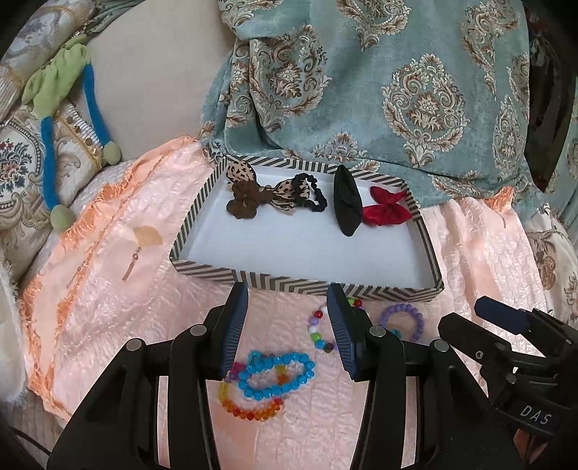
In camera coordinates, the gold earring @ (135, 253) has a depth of 28.0 centimetres.
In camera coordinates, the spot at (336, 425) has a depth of 14.9 centimetres.
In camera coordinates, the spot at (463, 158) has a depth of 36.6 centimetres.
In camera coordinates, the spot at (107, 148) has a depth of 47.5 centimetres.
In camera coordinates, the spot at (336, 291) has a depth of 10.8 centimetres.
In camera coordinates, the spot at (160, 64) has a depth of 35.7 centimetres.
